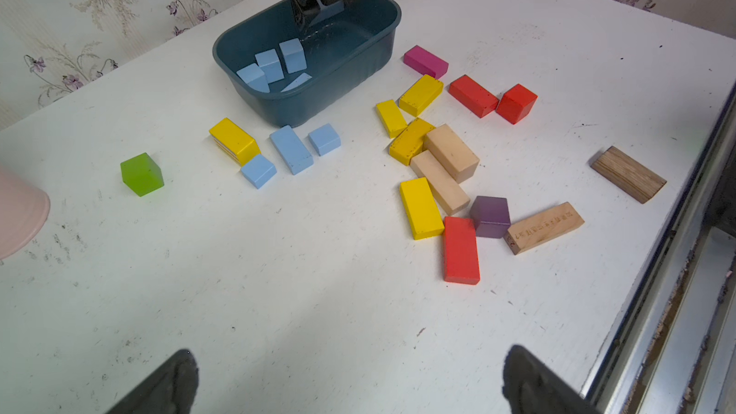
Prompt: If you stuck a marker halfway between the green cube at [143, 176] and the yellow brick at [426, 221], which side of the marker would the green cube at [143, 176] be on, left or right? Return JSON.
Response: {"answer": "left"}

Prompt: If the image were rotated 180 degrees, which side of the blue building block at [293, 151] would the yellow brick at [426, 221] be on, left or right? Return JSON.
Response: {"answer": "left"}

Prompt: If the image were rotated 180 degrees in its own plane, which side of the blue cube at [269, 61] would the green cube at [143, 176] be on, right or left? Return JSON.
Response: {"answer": "right"}

